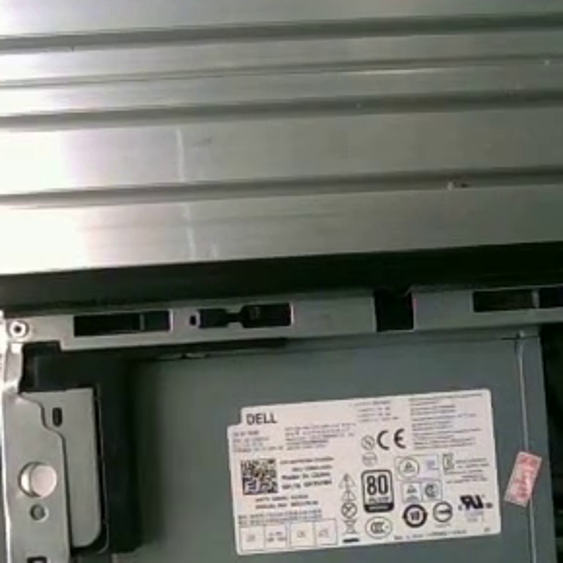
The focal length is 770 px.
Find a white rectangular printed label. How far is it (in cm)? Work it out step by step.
Position in the image: (387, 468)
Endpoints: (232, 482), (495, 461)
Size in pixels = sqrt((495 - 232)**2 + (482 - 461)**2) = 264 px
Physical size ~ 7.7 cm
Distance = focal length * physical size / size in pixels = 770 * 7.7 / 264 = 22.5 cm
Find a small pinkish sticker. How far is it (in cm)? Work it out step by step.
Position in the image: (519, 488)
Endpoints: (515, 503), (531, 455)
Size in pixels = sqrt((531 - 515)**2 + (503 - 455)**2) = 51 px
Physical size ~ 1.5 cm
Distance = focal length * physical size / size in pixels = 770 * 1.5 / 51 = 22.6 cm
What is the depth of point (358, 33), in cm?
38.7
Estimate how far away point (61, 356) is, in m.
0.213
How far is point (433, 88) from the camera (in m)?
0.387
